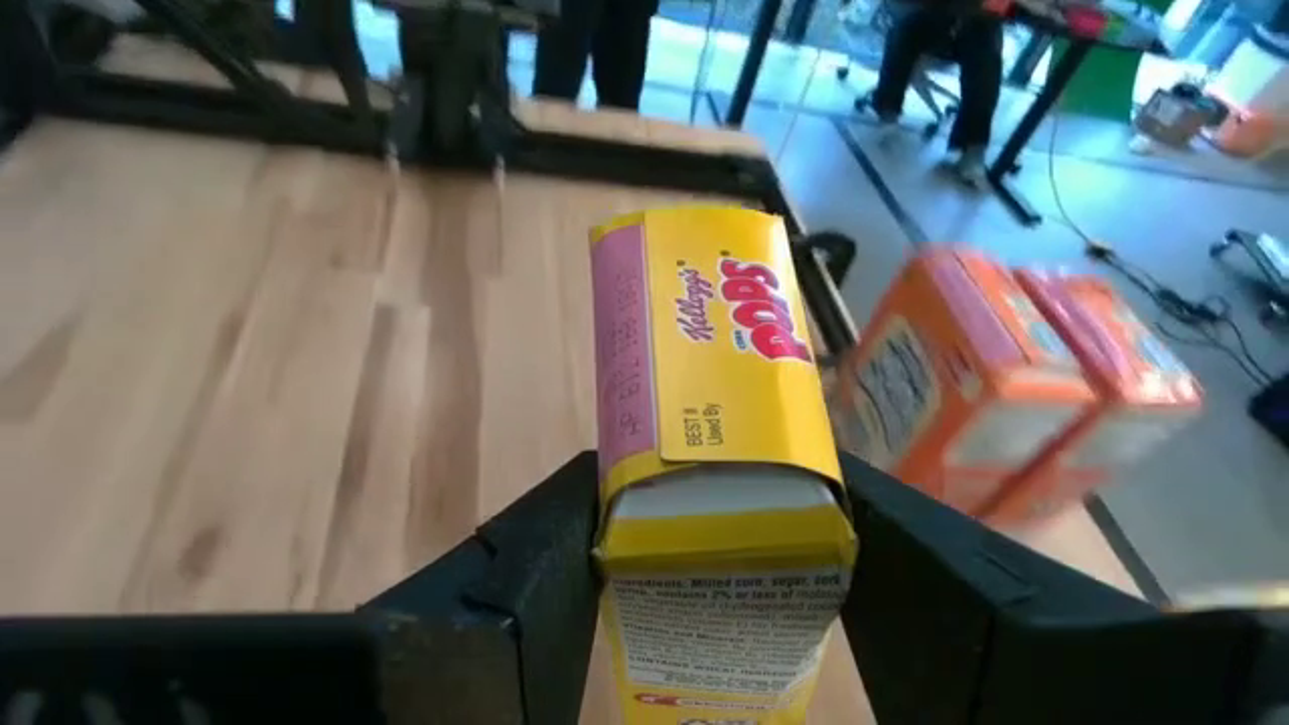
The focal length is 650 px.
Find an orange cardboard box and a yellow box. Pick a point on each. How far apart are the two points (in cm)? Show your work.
Orange cardboard box: pixel (963, 389), depth ≈ 22.1 cm
Yellow box: pixel (728, 536), depth ≈ 8.6 cm
Difference across the image ≈ 9.6 cm
Depth difference = 22.1 − 8.6 = 13.5 cm
Total distance = √(difference across the image² + depth difference²) = √(9.6² + 13.5²) = 16.6 cm
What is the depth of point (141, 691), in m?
0.036
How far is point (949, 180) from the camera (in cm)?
307.8
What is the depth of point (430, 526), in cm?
41.5
